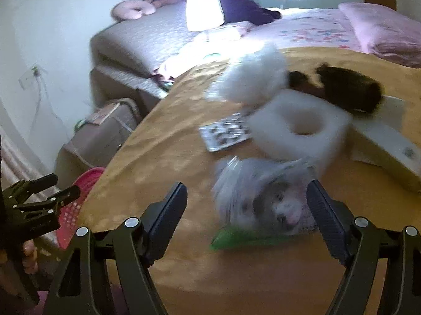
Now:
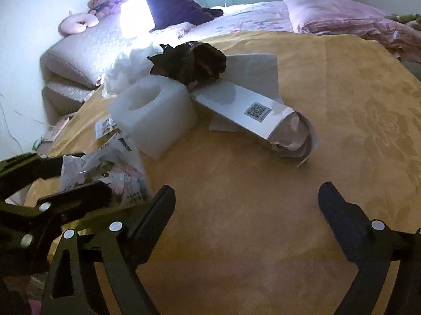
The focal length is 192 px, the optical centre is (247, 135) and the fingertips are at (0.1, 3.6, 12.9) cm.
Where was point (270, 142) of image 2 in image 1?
[419, 180]
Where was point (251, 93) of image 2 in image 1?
[393, 131]
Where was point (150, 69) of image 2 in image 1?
[288, 82]
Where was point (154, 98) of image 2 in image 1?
[324, 124]
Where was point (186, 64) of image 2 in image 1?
[352, 93]
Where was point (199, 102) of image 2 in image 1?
[363, 135]
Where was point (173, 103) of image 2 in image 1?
[343, 133]
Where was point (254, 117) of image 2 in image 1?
[409, 158]
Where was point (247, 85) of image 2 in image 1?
[387, 122]
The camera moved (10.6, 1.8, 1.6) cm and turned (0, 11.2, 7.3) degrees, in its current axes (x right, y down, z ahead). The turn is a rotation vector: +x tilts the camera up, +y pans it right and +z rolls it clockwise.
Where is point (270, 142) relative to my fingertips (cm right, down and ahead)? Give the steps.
Same point in image 1: (419, 180)
Lens distortion: too large to triangulate
Estimated depth ≈ 11.4 cm
Right of the camera = (x − centre x) × depth ÷ focal length = (270 − 247) × 11.4 ÷ 192 = 1.4 cm
Down from the camera = (y − centre y) × depth ÷ focal length = (142 − 135) × 11.4 ÷ 192 = 0.4 cm
Offset = (right, down, depth) − fingertips = (1.4, 0.4, 11.4) − (0.1, 3.6, 12.9) = (1.3, -3.2, -1.5) cm
Between the fingers? no
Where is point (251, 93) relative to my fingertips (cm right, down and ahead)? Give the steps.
Same point in image 1: (393, 131)
Lens distortion: too large to triangulate
Estimated depth ≈ 13.7 cm
Right of the camera = (x − centre x) × depth ÷ focal length = (251 − 247) × 13.7 ÷ 192 = 0.3 cm
Down from the camera = (y − centre y) × depth ÷ focal length = (93 − 135) × 13.7 ÷ 192 = -3.0 cm
Offset = (right, down, depth) − fingertips = (0.3, -3.0, 13.7) − (0.1, 3.6, 12.9) = (0.2, -6.6, 0.8) cm
Between the fingers? no
